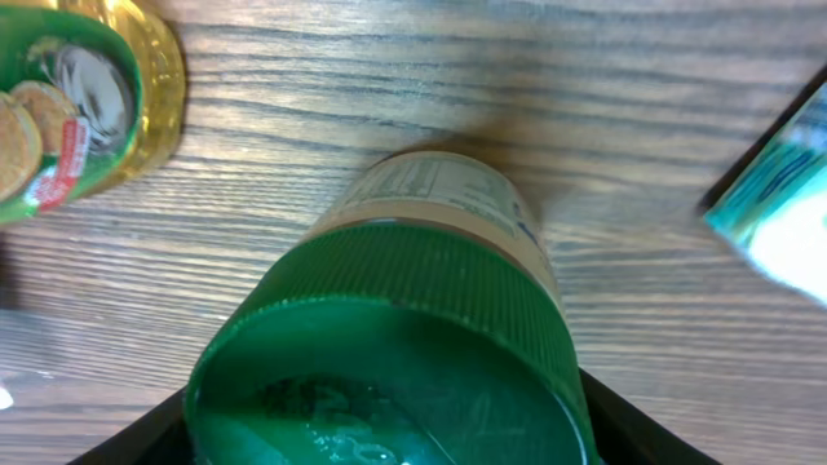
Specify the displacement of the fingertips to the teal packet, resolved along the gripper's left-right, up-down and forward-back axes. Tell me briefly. Shift 87 millimeters to the right, 35 millimeters up and 23 millimeters forward.
